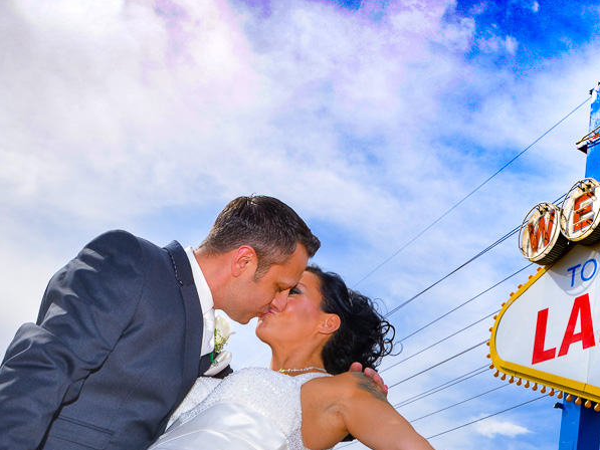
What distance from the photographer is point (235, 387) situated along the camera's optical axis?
250 cm

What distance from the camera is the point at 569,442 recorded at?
770 centimetres

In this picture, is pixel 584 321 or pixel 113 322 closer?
pixel 113 322

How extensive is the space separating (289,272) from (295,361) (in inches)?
33.2

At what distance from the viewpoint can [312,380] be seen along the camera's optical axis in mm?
2676

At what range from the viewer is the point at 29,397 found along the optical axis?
5.83 feet

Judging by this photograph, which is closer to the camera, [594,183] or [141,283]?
[141,283]

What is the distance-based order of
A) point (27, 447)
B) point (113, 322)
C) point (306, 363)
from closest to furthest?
1. point (27, 447)
2. point (113, 322)
3. point (306, 363)

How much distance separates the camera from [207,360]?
2.65m

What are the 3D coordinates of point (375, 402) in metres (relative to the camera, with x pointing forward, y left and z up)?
(2.62, -0.31, -0.74)

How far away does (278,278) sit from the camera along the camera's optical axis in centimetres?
272

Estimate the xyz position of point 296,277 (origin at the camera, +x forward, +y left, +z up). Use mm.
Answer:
(2815, 9, -235)

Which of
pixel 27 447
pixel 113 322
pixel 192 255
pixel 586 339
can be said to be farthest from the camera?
pixel 586 339

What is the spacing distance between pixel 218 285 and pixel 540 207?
7.98 meters

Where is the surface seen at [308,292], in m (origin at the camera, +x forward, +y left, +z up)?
(3.57, -0.05, -0.38)

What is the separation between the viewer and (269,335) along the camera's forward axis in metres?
3.46

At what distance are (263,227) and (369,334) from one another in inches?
48.3

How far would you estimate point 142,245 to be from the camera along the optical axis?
2314mm

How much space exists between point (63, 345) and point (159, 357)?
0.41 meters

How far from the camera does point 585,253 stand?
8.68m

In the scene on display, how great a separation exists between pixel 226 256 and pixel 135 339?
1.81 feet

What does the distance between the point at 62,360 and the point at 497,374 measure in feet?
26.7

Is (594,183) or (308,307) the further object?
(594,183)
